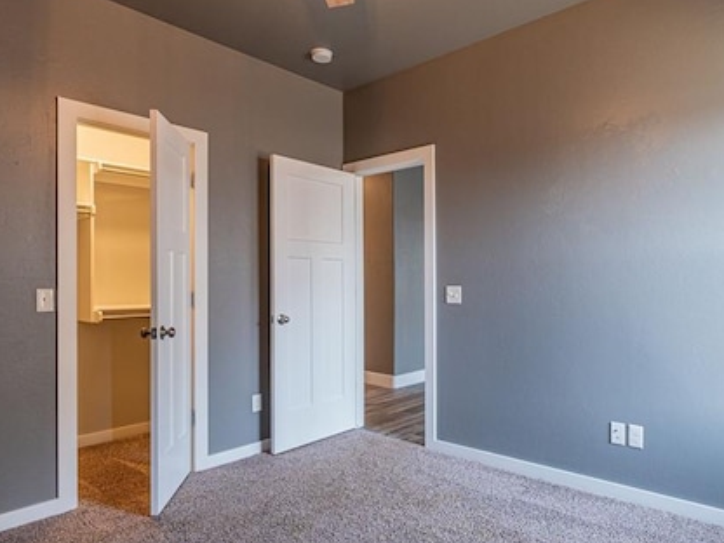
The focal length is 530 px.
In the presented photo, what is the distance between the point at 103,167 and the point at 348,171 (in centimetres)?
167

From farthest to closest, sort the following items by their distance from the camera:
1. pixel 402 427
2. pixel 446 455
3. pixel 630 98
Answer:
1. pixel 402 427
2. pixel 446 455
3. pixel 630 98

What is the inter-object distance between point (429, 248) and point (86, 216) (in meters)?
2.37

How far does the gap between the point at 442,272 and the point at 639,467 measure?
1.61m

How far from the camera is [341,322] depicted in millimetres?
4006

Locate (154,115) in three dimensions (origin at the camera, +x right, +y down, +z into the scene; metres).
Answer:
(-0.98, -0.75, 2.70)

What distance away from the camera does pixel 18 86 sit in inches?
107

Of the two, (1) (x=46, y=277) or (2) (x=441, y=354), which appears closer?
(1) (x=46, y=277)

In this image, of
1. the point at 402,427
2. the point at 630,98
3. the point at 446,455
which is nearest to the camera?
the point at 630,98

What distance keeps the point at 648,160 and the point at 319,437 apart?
2781 mm

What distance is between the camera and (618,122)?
8.58ft

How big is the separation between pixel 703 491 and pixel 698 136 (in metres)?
1.68

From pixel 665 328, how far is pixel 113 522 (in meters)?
2.79

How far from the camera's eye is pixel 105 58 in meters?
3.00

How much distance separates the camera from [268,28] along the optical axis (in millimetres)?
3201

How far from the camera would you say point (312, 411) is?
3782 millimetres

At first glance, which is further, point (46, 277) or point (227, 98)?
point (227, 98)

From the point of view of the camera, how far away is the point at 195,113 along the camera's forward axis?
133 inches

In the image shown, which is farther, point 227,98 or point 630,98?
point 227,98

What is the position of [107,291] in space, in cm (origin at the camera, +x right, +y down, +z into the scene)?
(-180, 15, 406)

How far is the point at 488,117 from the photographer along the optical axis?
3212mm

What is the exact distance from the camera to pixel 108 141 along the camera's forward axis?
13.4 ft

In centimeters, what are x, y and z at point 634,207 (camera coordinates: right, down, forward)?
(139, -32, 255)
